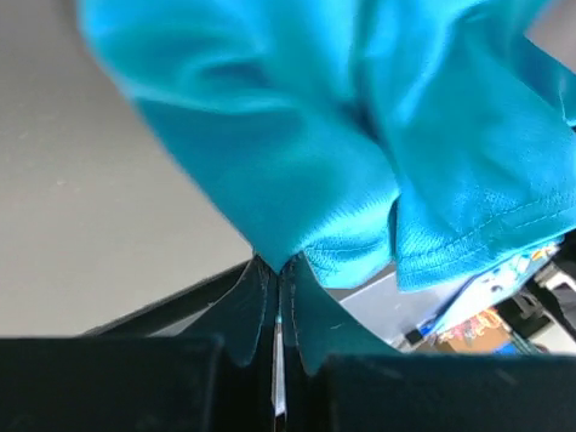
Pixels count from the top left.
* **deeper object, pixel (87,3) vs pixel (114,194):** pixel (114,194)
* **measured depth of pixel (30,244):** 7 inches
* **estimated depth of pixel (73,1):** 5 inches
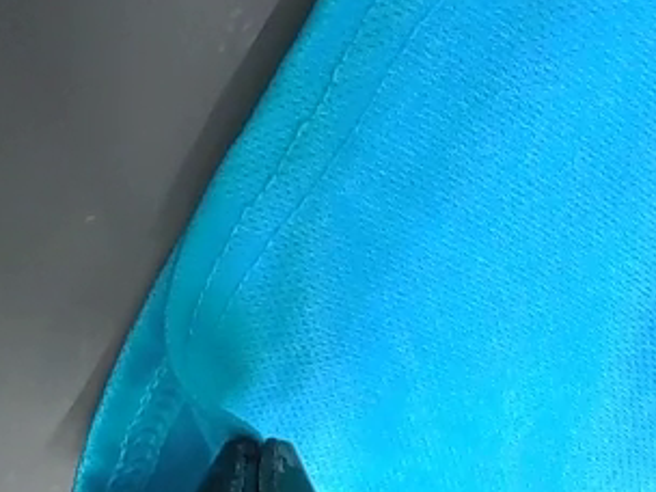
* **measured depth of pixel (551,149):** 6 inches
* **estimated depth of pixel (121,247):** 5 inches
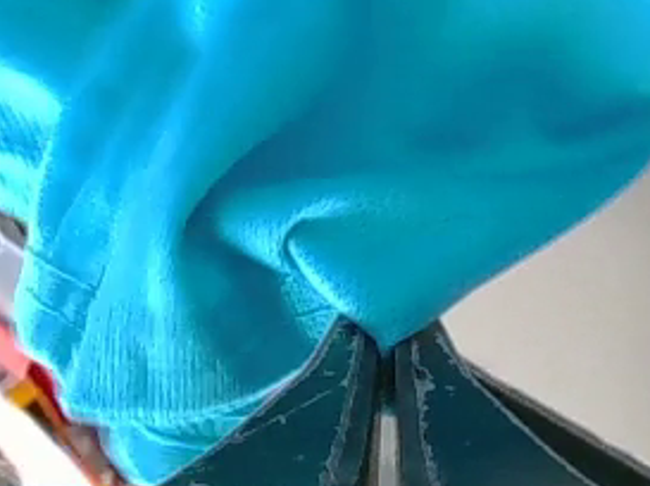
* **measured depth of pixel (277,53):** 6 inches
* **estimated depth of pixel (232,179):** 6 inches
